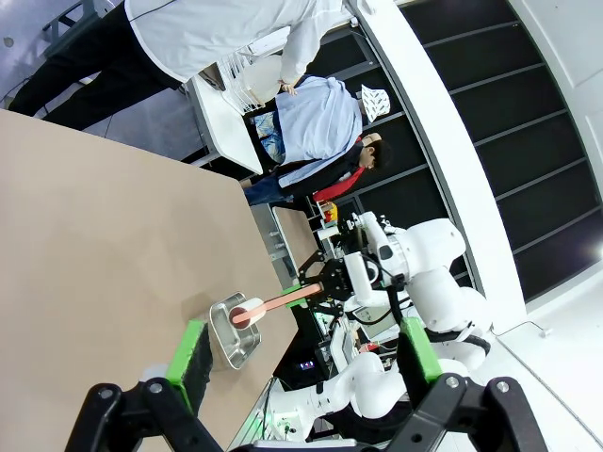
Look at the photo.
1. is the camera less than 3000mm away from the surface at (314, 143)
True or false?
true
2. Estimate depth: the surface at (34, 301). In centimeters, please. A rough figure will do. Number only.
29
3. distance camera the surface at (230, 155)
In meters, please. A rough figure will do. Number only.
1.30
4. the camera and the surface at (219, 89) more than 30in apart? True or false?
true
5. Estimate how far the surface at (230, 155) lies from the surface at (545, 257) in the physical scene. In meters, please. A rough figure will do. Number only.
4.43
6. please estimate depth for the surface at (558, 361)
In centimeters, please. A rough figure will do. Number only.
272
